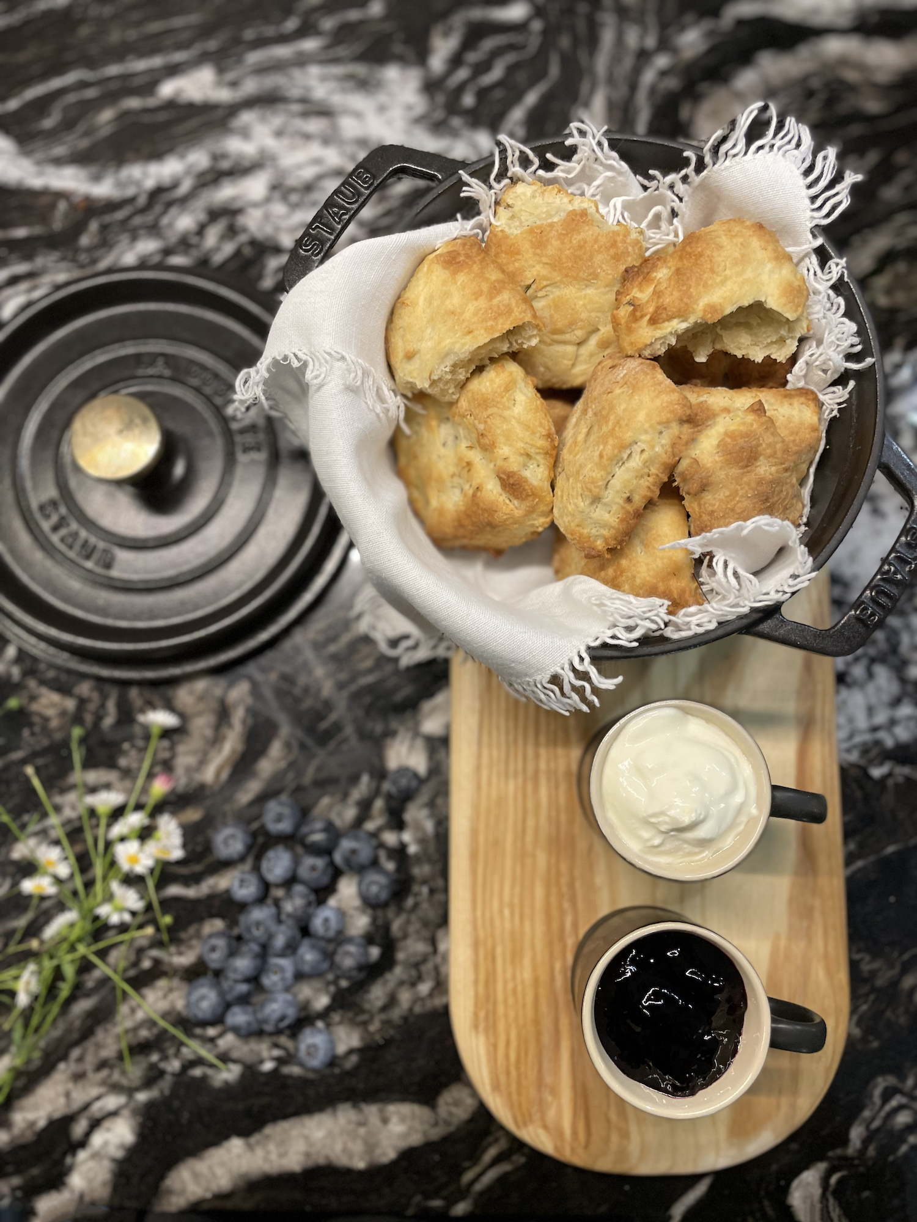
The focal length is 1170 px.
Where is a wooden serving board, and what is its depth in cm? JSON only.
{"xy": [585, 881], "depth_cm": 55.7}
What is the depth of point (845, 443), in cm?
46.9
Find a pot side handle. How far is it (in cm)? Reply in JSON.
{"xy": [357, 199], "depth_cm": 46.8}
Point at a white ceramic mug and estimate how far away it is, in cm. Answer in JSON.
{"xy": [754, 1024], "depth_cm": 49.2}
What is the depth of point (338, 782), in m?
0.624
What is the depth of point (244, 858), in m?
0.621
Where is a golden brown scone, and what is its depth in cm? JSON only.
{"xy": [562, 275], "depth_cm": 46.4}
